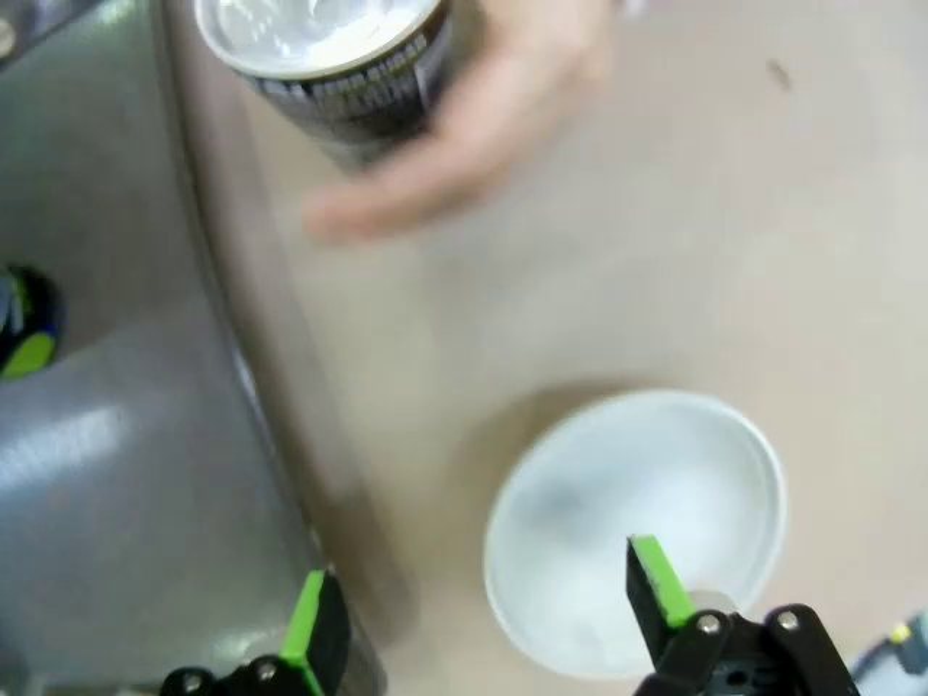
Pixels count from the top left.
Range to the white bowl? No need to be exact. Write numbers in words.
twenty-one centimetres

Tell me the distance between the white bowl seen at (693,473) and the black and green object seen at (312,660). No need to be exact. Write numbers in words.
seventeen centimetres

